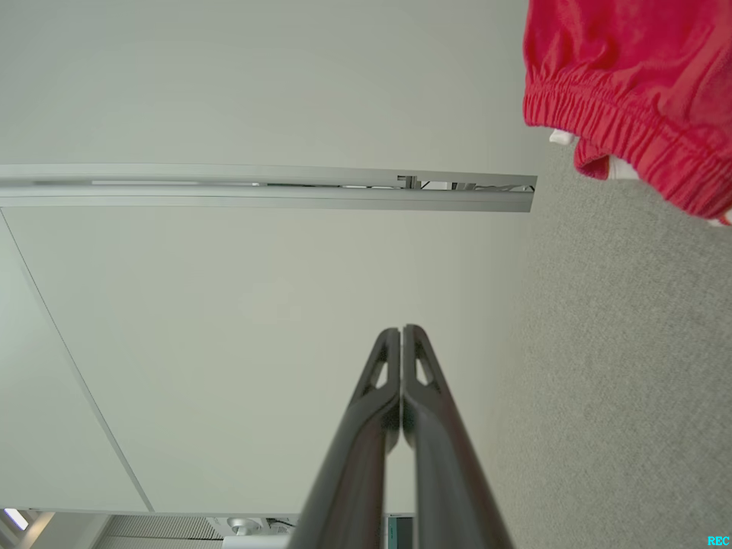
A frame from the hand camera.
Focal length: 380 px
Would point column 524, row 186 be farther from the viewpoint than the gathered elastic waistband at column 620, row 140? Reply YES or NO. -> YES
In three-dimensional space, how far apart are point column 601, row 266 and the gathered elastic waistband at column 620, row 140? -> About 12.5 centimeters
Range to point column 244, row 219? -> About 75.0 centimeters
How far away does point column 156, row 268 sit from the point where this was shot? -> About 79.9 centimeters
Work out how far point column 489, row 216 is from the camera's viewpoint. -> About 70.2 centimeters
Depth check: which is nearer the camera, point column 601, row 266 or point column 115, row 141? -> Point column 601, row 266
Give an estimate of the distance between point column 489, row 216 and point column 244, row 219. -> About 46.9 centimeters
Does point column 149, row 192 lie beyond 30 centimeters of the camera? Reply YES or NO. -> YES
